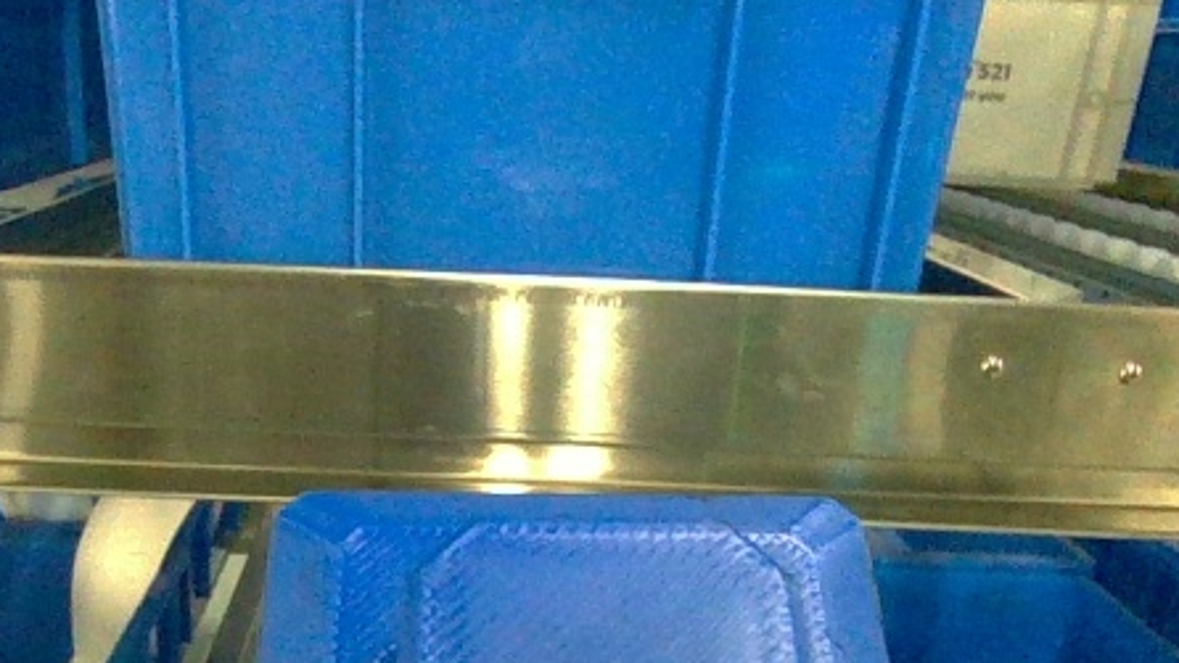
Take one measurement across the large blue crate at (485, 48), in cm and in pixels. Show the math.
Physical size ≈ 30.9 cm
Edge pixels: (104, 32), (962, 68)
Size in the image = √((962 - 104)² + (68 - 32)²) = 859 px
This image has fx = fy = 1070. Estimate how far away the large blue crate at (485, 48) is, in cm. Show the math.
Depth = focal length · physical size / size in the image = 1070 · 30.9 / 859 = 38.5 cm
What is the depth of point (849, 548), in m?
0.071
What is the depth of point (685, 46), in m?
0.380
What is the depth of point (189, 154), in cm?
39.5
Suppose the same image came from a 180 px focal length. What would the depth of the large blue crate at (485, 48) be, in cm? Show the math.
Depth = focal length · physical size / size in the image = 180 · 30.9 / 859 = 6.5 cm
